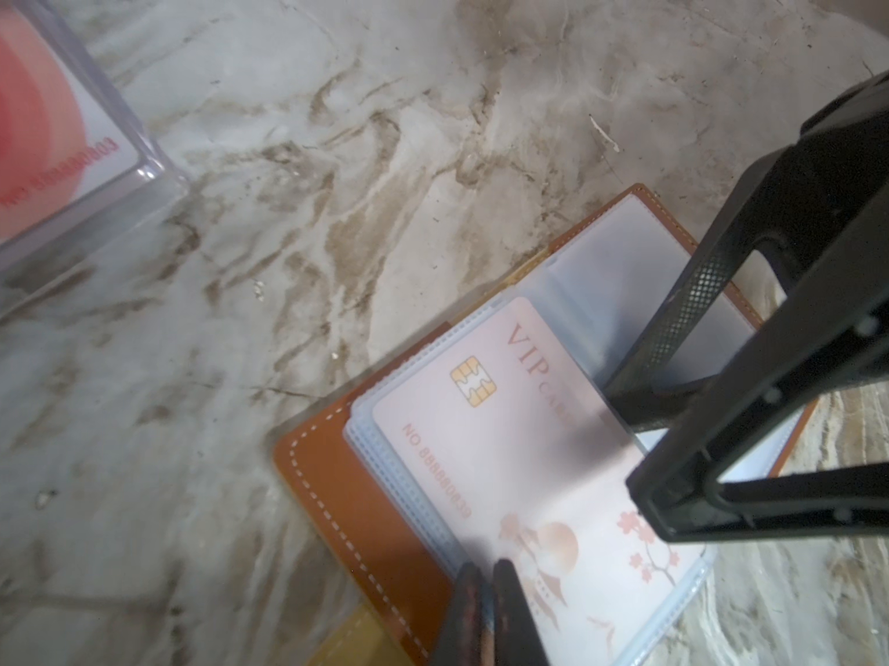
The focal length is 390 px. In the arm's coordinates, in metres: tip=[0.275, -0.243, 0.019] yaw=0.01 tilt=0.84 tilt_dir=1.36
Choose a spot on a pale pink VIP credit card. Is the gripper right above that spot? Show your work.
Pale pink VIP credit card: at (514, 445)
Spot straight below the gripper: (472, 585)
Gap right in the picture ≈ 0.009 m
Gap up in the picture ≈ 0.033 m
Picture right, in the arm's axes = (cos(yaw), sin(yaw)) = (cos(0.01), sin(0.01)) = (1.000, 0.010)
Picture up, in the arm's axes = (-sin(yaw), cos(yaw)) = (-0.010, 1.000)
Move = gap right * picture right + gap up * picture up = 0.009 * (1.000, 0.010) + 0.033 * (-0.010, 1.000) = (0.009, 0.033) m
Target = tip + move = (0.275, -0.243) + (0.009, 0.033) = (0.284, -0.210) m
Length of the move = sqrt(0.009^2 + 0.033^2) = 0.034 m
Lined up (within 0.02 m)? 0.034 >= 0.02, so no
